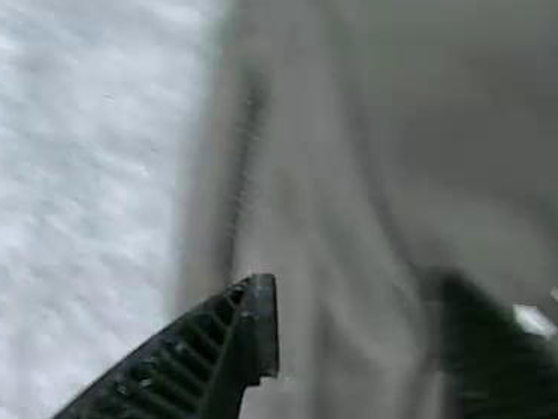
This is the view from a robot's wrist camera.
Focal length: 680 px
Can you tell if the surface at x=501, y=383 is closer to the camera than the surface at x=519, y=168?
yes
how far is the surface at x=519, y=168 from the surface at x=406, y=55 in real life
Use centimetres.
3.9 cm
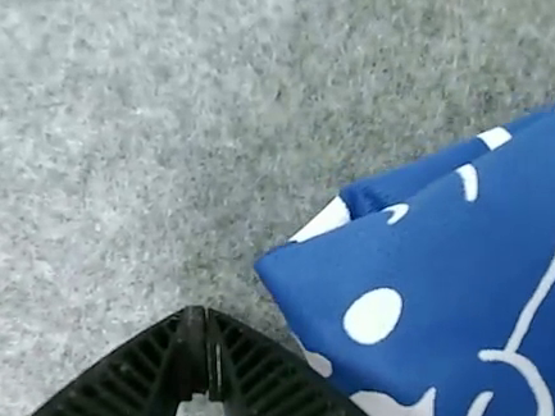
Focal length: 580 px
how far is the surface at x=322, y=105 from the surface at x=144, y=338 in real life
Use centimetres.
6.1 cm
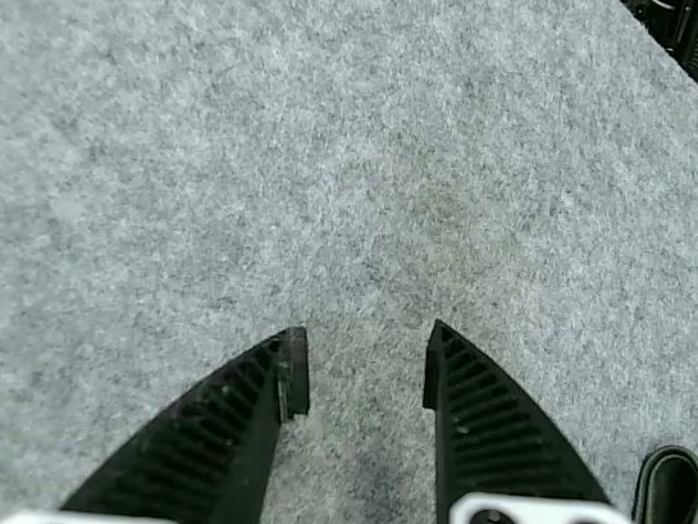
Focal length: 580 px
how far is the surface at x=128, y=469 from the surface at x=556, y=486 in real life
Use centimetres.
6.3 cm
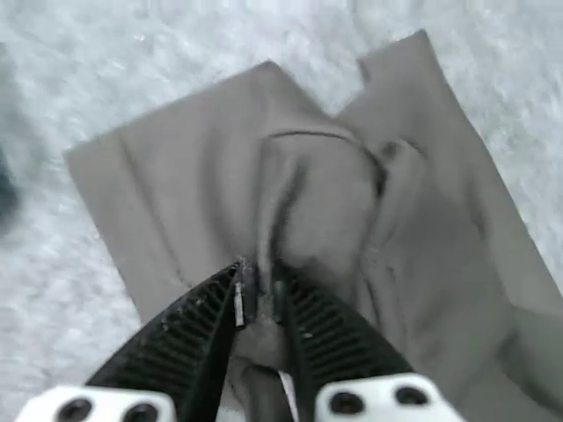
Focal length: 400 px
how far is the surface at x=384, y=394 from the surface at x=321, y=383 in real life
Use centimetres.
1.3 cm
